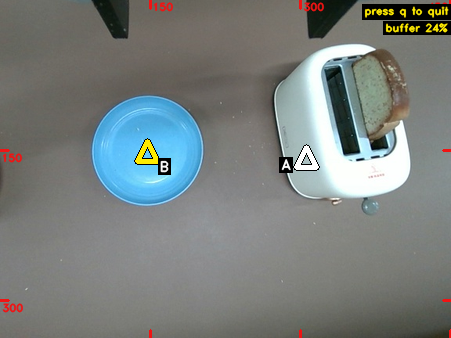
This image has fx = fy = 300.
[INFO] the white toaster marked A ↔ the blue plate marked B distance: 28 centimeters.
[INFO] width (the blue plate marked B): 20 centimeters.
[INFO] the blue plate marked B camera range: 56 centimeters.
